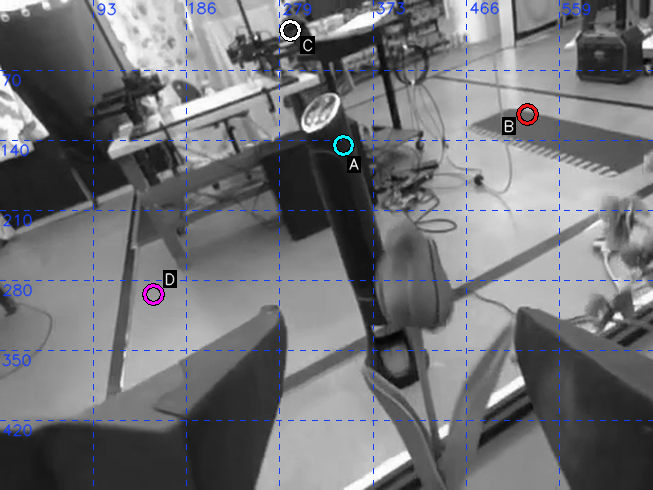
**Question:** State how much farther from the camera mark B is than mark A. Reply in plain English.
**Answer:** Around 2.25 m deeper.

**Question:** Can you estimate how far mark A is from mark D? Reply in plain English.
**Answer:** That's roughly 1.98 m.

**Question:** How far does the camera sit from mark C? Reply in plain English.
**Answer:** Roughly 3.25 m.

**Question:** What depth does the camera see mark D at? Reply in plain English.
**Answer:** That's 2.76 m.

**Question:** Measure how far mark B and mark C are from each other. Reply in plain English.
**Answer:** approx 1.97 m

